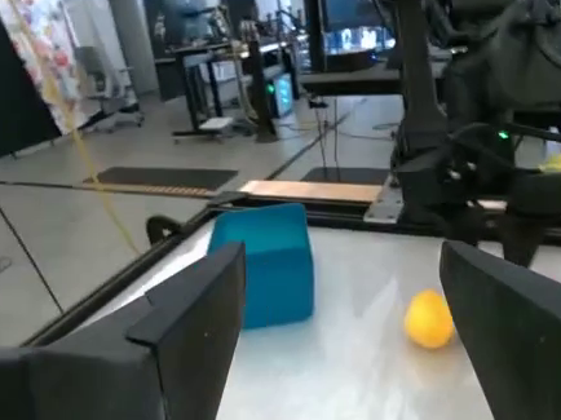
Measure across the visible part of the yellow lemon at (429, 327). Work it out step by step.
Physical size: about 5.1 cm
Edge pixels: (419, 295), (436, 348)
Size in pixels = sqrt((436 - 419)^2 + (348 - 295)^2) = 56 px
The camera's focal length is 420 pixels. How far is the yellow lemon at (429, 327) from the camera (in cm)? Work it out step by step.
Distance from the camera = focal length * physical size / size in pixels = 420 * 5.1 / 56 = 38.2 cm
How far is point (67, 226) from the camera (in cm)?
290.0
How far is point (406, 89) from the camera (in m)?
0.559
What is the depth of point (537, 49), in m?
0.301
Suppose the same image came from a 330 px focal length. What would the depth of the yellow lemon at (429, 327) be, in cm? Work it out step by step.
Distance from the camera = focal length * physical size / size in pixels = 330 * 5.1 / 56 = 30.1 cm
